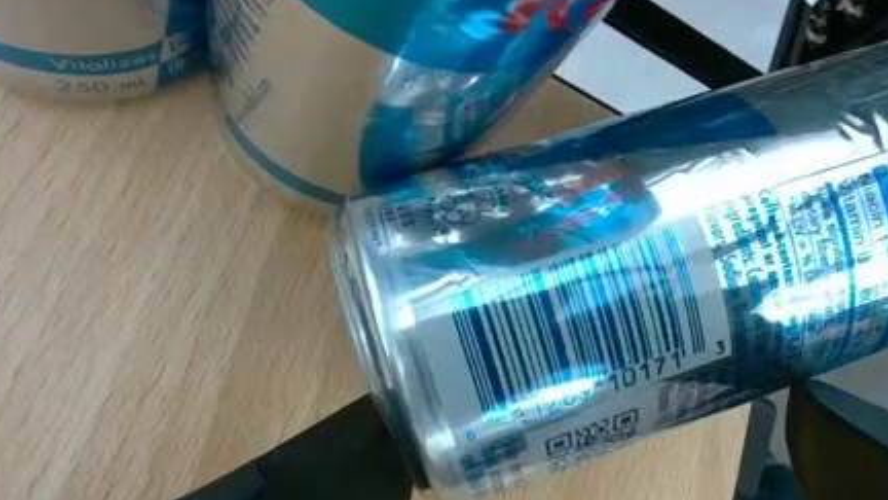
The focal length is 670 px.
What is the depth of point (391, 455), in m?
0.090
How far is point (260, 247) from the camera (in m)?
0.126
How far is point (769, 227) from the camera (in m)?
0.088
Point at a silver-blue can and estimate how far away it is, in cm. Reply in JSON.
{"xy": [736, 264], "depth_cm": 8.7}
